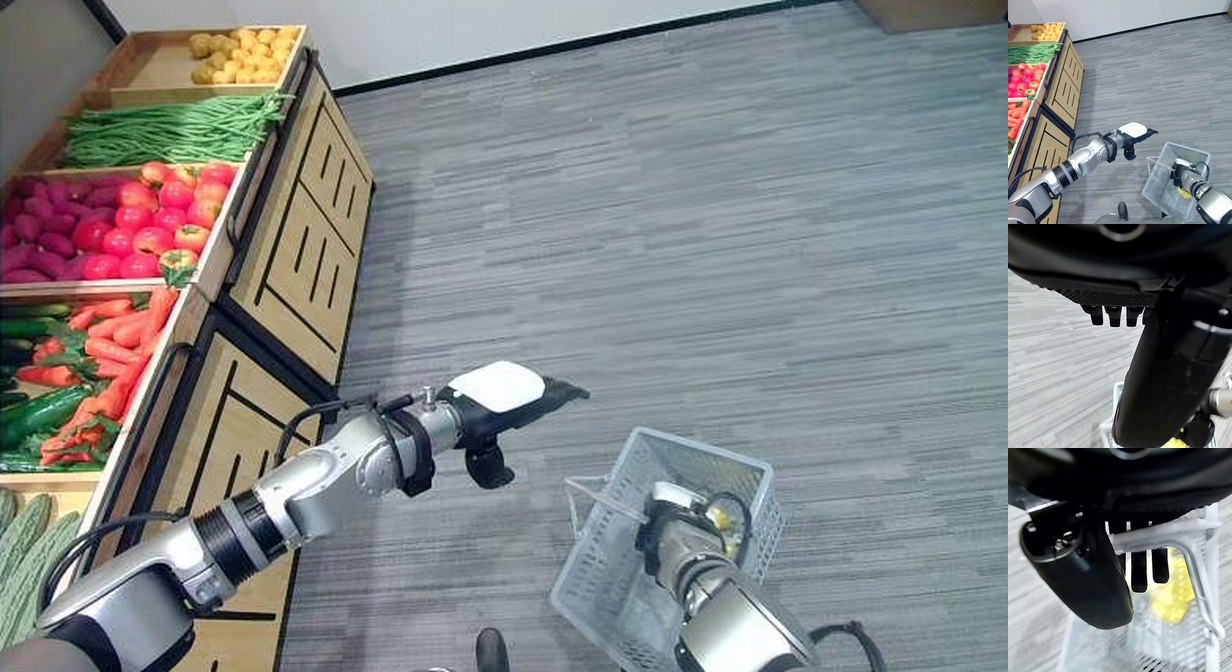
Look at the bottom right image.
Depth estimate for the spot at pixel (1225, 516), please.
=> around 71.6 centimetres
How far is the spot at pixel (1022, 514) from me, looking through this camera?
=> around 95.9 centimetres
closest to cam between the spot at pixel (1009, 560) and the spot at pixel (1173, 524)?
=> the spot at pixel (1173, 524)
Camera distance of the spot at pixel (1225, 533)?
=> around 67.8 centimetres
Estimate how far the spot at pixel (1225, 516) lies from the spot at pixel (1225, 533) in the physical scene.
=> around 10.4 centimetres
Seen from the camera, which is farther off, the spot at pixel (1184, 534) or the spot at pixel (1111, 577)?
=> the spot at pixel (1184, 534)
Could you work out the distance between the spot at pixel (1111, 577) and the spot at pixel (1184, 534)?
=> around 7.4 centimetres
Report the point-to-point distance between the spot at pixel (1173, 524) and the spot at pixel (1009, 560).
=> around 96.0 centimetres
